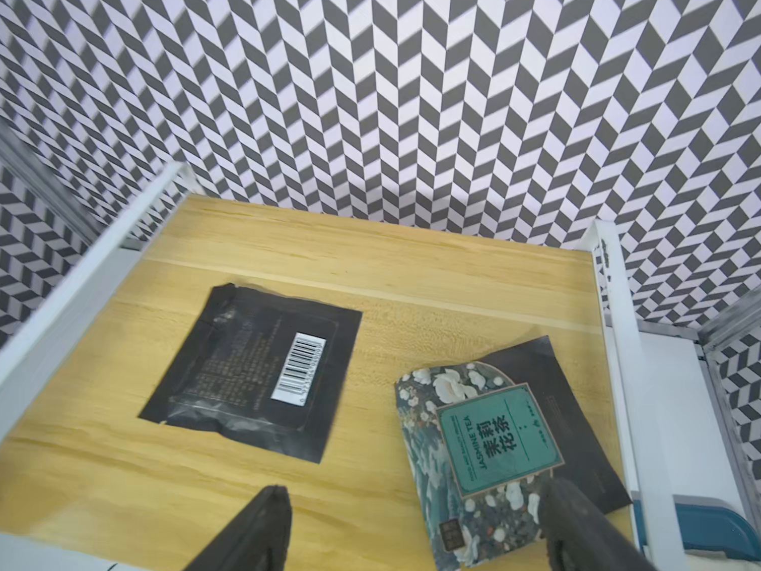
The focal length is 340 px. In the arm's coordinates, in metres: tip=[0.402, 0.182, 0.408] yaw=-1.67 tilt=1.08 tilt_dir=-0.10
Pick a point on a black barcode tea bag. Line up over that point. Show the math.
Black barcode tea bag: at (251, 372)
Going straight down, the gripper lands at: (394, 513)
Error right in the picture ≈ -0.074 m
Error up in the picture ≈ 0.057 m
Picture right, in the arm's axes = (cos(yaw), sin(yaw)) = (cos(-1.67), sin(-1.67)) = (-0.099, -0.995)
Picture up, in the arm's axes = (-sin(yaw), cos(yaw)) = (0.995, -0.099)
Move = error right × picture right + error up × picture up = -0.074 × (-0.099, -0.995) + 0.057 × (0.995, -0.099) = (0.064, 0.068) m
Target = tip + move = (0.402, 0.182) + (0.064, 0.068) = (0.466, 0.250) m
Distance to move = √(0.064² + 0.068²) = 0.093 m
Already lined up (within 0.02 m)? 0.093 ≥ 0.02, so no
